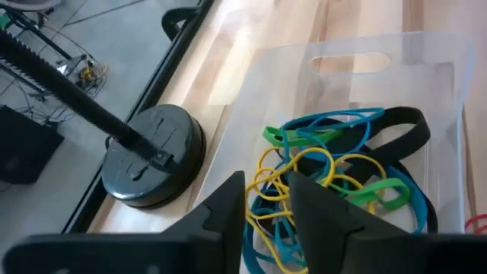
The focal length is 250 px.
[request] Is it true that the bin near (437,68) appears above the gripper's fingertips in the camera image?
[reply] Yes.
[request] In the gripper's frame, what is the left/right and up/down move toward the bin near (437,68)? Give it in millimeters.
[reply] Right by 163 millimeters and up by 40 millimeters.
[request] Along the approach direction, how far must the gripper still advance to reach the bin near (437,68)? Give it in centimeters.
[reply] 13 centimeters.
